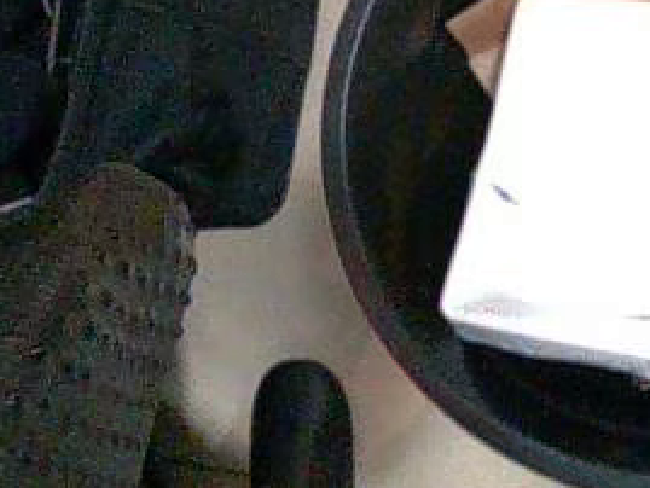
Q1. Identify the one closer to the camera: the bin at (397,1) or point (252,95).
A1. the bin at (397,1)

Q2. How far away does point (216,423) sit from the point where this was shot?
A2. 25.8 inches

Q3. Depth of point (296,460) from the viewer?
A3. 23.7 inches

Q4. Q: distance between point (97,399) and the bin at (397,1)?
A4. 11.8 inches

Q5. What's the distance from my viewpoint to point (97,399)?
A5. 3.2 inches

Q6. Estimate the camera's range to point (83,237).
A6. 3.2 inches

